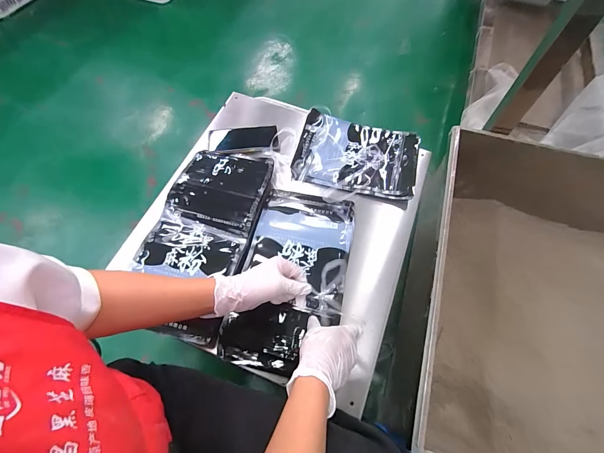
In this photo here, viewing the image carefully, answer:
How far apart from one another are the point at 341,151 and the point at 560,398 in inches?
32.15

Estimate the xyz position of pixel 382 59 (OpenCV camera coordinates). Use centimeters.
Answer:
(42.1, -87.4, 156.8)

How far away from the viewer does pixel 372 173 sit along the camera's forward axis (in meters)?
0.657

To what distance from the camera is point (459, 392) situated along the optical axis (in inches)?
29.69

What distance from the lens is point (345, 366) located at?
1.320 ft

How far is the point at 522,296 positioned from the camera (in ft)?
2.850

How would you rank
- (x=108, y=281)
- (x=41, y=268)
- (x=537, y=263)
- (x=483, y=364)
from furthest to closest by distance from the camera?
(x=537, y=263) > (x=483, y=364) > (x=108, y=281) > (x=41, y=268)

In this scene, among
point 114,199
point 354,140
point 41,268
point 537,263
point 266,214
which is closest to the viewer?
point 41,268

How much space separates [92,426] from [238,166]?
1.646 feet

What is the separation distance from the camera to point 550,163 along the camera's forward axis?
82.8 centimetres

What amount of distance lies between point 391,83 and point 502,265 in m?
1.109

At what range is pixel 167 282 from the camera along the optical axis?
1.244ft

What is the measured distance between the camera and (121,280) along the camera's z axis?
36.2 cm

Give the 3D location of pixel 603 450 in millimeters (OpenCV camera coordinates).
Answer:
(707, 526, 703)

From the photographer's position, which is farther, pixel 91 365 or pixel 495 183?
pixel 495 183

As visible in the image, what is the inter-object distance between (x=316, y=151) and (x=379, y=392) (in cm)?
61.1

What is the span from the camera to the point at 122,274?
0.368 m

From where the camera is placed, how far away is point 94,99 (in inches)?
57.75

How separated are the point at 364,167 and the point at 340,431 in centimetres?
49.5

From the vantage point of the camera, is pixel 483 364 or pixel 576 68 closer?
pixel 483 364

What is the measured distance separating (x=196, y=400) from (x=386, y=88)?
64.69 inches

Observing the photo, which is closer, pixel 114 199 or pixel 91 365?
pixel 91 365

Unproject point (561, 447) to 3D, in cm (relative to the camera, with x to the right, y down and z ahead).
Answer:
(61.6, 52.4, 71.0)
